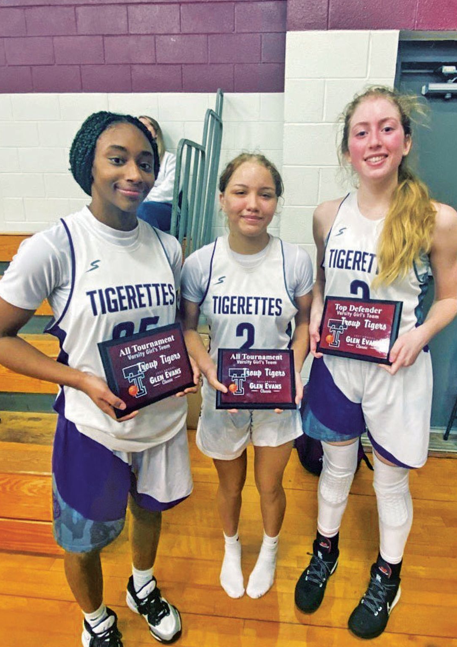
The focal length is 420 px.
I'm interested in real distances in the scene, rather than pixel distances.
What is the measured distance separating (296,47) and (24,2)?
6.45 ft

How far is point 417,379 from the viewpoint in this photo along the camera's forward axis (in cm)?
130

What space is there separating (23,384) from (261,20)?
8.28ft

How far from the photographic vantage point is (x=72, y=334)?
107 centimetres

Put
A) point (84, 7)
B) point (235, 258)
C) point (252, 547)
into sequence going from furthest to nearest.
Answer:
point (84, 7)
point (252, 547)
point (235, 258)

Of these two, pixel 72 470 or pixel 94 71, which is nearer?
pixel 72 470

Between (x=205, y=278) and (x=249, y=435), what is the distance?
546 mm

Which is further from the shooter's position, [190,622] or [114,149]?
[190,622]

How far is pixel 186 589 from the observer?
64.3 inches

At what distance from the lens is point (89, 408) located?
1.14 metres

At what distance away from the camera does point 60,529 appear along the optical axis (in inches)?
46.6

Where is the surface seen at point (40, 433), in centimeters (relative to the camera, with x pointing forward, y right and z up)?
(213, -94, -55)

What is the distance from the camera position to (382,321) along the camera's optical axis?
4.00 ft

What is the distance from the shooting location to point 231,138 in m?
2.79

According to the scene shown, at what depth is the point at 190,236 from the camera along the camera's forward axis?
8.10 ft

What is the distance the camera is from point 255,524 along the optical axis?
1.94 metres

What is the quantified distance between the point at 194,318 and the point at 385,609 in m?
1.23

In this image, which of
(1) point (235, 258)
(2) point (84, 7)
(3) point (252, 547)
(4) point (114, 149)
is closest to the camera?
(4) point (114, 149)

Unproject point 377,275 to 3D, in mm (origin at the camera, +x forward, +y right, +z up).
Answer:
(1253, 447, 145)

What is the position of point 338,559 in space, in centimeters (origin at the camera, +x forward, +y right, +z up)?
(174, 46, -98)

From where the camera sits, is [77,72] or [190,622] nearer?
[190,622]

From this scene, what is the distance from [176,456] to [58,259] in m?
0.68

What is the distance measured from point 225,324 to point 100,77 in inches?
94.0
